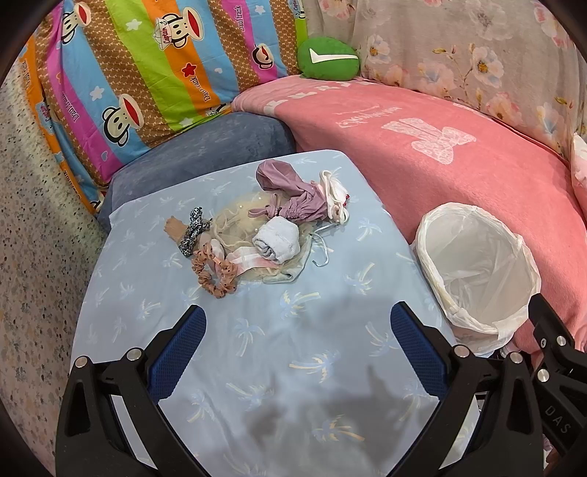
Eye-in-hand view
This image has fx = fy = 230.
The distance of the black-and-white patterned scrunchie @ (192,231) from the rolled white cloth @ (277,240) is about 16.9 cm.
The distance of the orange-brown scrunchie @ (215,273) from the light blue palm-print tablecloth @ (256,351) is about 13.5 cm.
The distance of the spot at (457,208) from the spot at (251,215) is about 35.8 cm.
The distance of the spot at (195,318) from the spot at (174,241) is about 35.5 cm.
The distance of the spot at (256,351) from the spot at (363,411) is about 14.5 cm.
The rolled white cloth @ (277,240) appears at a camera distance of 28.6 cm.
